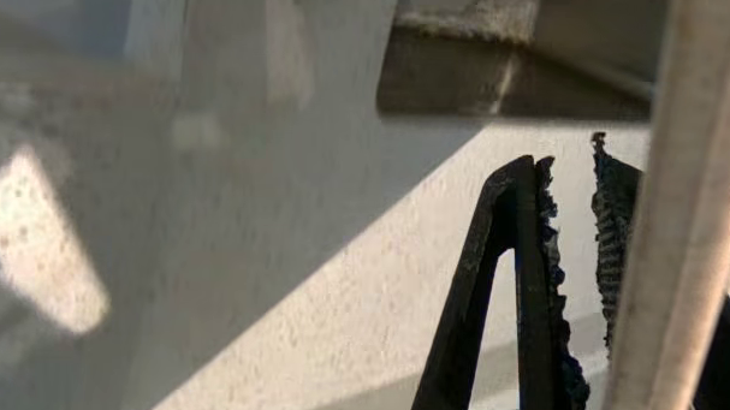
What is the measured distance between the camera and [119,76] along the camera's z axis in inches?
11.75

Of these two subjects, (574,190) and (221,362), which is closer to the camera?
(221,362)

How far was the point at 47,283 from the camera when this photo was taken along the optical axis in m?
0.308

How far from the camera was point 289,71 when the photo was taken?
0.335 m

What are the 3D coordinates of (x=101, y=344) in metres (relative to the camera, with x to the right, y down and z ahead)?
(-0.104, 0.056, 0.333)

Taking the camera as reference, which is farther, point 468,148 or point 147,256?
point 468,148

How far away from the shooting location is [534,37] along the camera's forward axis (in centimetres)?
75.6

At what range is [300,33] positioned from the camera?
330mm

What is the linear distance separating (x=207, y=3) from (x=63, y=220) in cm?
9.5

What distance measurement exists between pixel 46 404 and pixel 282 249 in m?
0.113

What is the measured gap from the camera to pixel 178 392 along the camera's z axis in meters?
0.369

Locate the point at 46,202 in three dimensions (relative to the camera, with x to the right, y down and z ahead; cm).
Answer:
(-11.0, -0.1, 29.5)

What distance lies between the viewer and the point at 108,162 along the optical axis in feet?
0.992

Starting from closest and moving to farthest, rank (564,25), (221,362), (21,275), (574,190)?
1. (21,275)
2. (221,362)
3. (574,190)
4. (564,25)

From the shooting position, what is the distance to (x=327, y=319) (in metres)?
0.412

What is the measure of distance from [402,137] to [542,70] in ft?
1.219

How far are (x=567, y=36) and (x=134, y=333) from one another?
1.753ft

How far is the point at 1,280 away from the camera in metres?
0.296

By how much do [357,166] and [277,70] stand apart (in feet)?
0.233

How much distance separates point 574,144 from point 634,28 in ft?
0.806

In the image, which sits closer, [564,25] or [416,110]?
[416,110]

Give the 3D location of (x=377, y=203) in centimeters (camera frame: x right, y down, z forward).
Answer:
(0.7, -0.1, 40.0)

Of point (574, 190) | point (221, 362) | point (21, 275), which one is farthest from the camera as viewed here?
point (574, 190)
